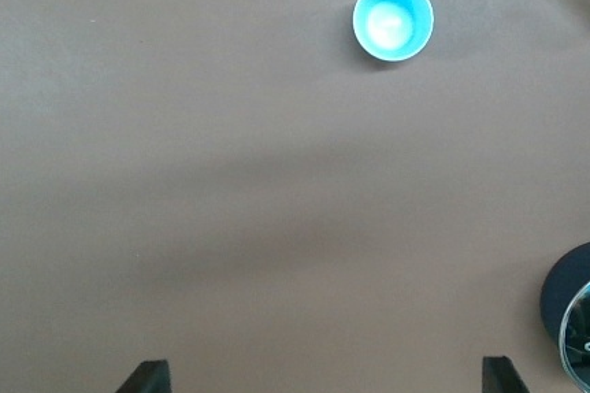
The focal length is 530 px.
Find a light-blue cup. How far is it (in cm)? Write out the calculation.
Location: (394, 11)
Opposite edges: (353, 19), (433, 19)
Apparent span = 433 − 353 = 80 px
Real span ≈ 8.3 cm
Depth = focal length × real span / apparent span = 530 × 8.3 / 80 = 55.0 cm
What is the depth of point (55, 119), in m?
0.610
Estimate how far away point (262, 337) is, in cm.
65.8
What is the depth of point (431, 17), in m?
0.548
